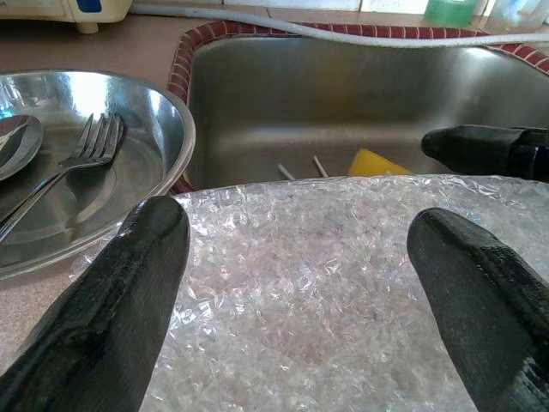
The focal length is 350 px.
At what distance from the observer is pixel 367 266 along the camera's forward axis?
0.391 ft

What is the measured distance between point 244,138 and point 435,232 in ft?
1.293

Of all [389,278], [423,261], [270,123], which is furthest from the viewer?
[270,123]

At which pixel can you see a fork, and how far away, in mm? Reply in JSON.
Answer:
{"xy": [73, 163], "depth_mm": 188}

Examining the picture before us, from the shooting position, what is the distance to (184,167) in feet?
0.525

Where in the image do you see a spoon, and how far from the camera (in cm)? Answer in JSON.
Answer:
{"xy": [13, 142], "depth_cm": 18.5}

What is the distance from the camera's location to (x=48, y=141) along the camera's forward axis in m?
0.199

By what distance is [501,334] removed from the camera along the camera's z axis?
6.3 centimetres

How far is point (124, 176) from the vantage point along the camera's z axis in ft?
0.635

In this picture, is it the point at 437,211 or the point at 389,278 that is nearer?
the point at 437,211

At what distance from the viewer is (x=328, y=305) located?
0.109 metres

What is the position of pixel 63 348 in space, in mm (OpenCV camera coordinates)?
(-33, 22, 53)

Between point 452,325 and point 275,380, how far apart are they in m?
0.048

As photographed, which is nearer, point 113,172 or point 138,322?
point 138,322

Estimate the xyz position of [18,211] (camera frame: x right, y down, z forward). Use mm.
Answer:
(-122, 3, 162)

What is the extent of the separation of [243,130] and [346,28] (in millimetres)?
183

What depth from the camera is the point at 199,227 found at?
0.402 ft

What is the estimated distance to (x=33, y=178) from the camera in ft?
0.611
